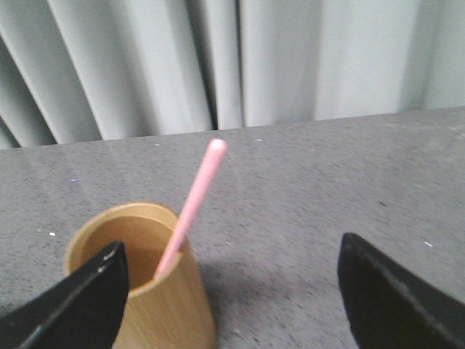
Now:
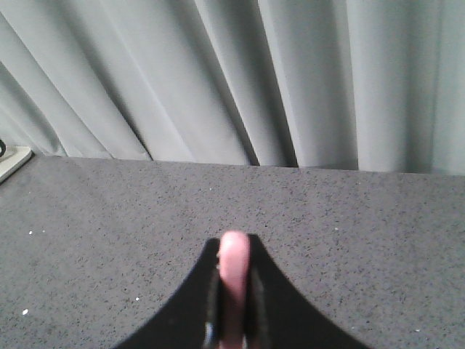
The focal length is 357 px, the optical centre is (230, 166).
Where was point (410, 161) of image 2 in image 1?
[140, 132]
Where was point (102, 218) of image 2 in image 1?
out of view
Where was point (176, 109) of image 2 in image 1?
out of view
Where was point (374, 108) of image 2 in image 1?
[96, 88]
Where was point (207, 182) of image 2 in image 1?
out of view
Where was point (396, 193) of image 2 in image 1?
[122, 152]
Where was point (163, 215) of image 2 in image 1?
out of view
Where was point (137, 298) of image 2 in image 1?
out of view
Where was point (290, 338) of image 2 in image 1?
on the gripper
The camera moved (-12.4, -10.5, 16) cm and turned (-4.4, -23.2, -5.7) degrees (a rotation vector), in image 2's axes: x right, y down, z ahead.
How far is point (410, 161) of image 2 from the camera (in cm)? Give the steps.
In image 1: (140, 132)
Lens distortion: small
Without the rotation = (140, 132) rotated by (4.4, 23.2, 5.7) degrees = (292, 103)
Parallax in x = 292 - 410 = -118 px
Pixels from centre = 292 - 230 = 62 px
Depth = (focal length * move right - pixels from centre * move ahead) / parallax = (357 * (-12.4) - 62 * 16) / (-118) = (-4426.8 - 992) / (-118) = -5418.8 / (-118) = 45.9 cm
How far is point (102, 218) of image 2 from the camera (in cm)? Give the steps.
In image 1: out of view, so can't triangulate
Depth by eye ~ 56.0 cm
